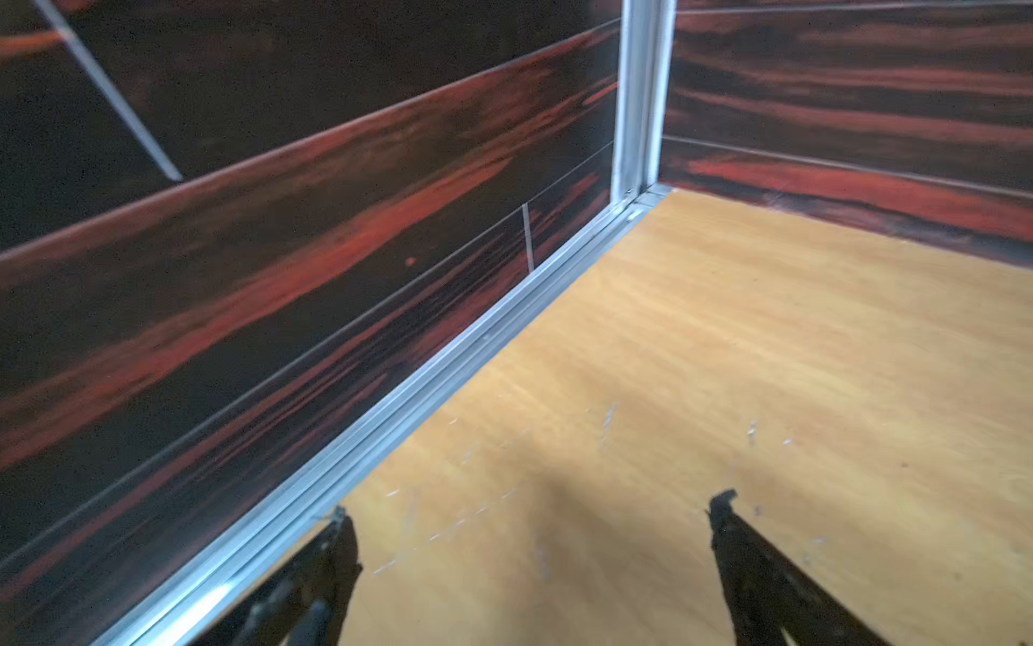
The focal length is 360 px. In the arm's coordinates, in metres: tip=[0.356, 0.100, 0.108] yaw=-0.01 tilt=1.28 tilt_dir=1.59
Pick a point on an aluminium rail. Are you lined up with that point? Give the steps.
Aluminium rail: at (391, 402)
Where the gripper would land if lowered straight down: (549, 620)
Error right in the picture ≈ -0.119 m
Error up in the picture ≈ 0.135 m
Picture right, in the arm's axes = (cos(yaw), sin(yaw)) = (cos(-0.01), sin(-0.01)) = (1.000, -0.010)
Picture up, in the arm's axes = (-sin(yaw), cos(yaw)) = (0.010, 1.000)
Move = error right · picture right + error up · picture up = -0.119 · (1.000, -0.010) + 0.135 · (0.010, 1.000) = (-0.118, 0.136) m
Target = tip + move = (0.356, 0.100) + (-0.118, 0.136) = (0.238, 0.236) m
Distance to move = √((-0.118)² + 0.136²) = 0.180 m
Lined up (within 0.02 m)? 0.180 ≥ 0.02, so no
